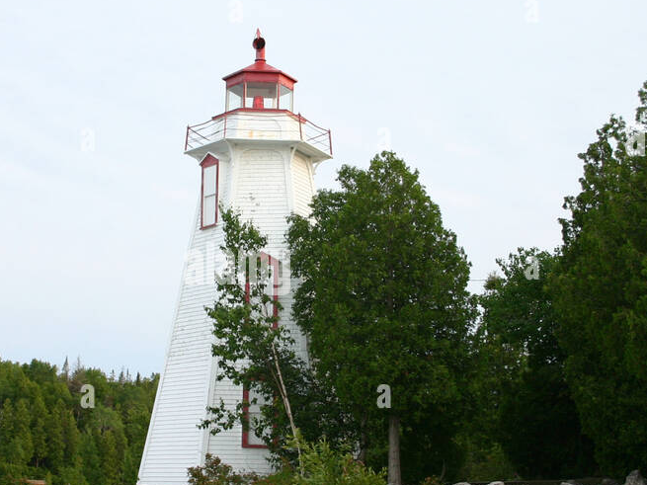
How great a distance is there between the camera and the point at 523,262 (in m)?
41.5

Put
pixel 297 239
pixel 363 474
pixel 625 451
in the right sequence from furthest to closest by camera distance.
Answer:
pixel 297 239 → pixel 625 451 → pixel 363 474

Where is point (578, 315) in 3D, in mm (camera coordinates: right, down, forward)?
(6904, 2015, 28274)

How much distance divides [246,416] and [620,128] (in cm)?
1465

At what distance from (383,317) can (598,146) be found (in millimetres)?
9754

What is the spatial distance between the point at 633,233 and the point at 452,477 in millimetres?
11918

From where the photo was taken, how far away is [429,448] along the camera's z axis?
32297mm

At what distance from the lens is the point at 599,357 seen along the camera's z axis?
30220mm

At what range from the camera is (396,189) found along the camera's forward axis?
32.1 meters

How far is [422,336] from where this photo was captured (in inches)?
1191

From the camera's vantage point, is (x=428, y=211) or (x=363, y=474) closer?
(x=363, y=474)

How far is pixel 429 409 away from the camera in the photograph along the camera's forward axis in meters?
30.4

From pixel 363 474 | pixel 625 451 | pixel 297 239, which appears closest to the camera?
pixel 363 474

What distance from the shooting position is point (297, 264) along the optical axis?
33771 millimetres

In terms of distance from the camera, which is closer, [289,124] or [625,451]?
[625,451]

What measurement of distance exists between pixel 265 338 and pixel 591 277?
9854 millimetres

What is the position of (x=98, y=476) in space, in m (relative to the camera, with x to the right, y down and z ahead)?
(-12.86, 13.37, 56.58)

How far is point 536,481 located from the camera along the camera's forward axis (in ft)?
105

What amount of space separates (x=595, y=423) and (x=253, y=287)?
1140cm

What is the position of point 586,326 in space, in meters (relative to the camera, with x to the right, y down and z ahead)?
(7.15, 2.32, 28.40)

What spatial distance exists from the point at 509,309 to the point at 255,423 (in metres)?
11.3

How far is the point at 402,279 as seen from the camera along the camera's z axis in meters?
31.3
